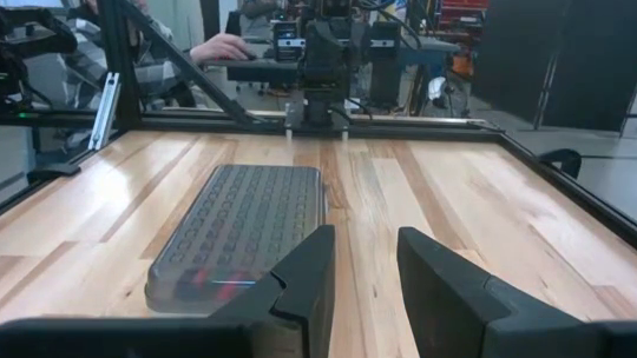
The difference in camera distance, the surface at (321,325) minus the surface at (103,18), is -0.591 m.
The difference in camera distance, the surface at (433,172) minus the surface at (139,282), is 0.258 m.
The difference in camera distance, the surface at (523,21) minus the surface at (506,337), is 3.950 m.
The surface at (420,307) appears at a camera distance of 0.086 m.
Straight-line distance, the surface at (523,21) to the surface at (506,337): 4.833 m.
